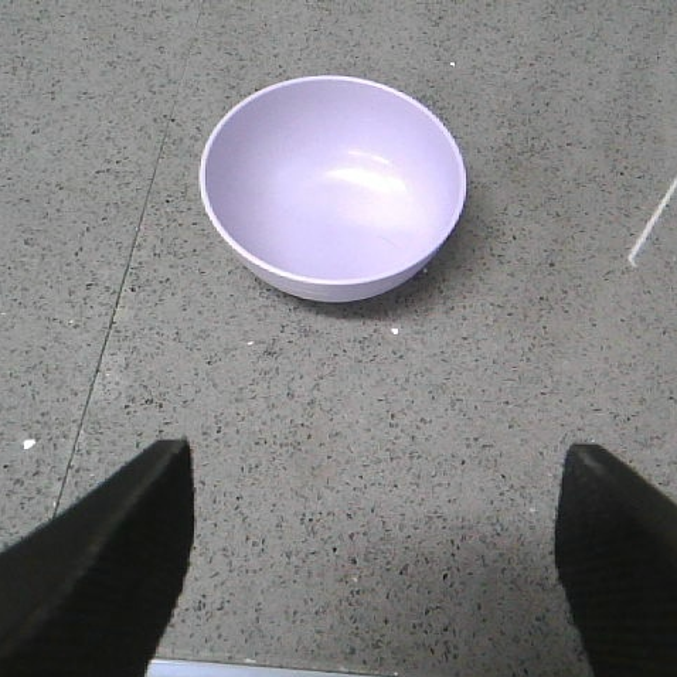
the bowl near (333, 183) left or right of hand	left
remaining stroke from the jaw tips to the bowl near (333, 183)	11.8 in
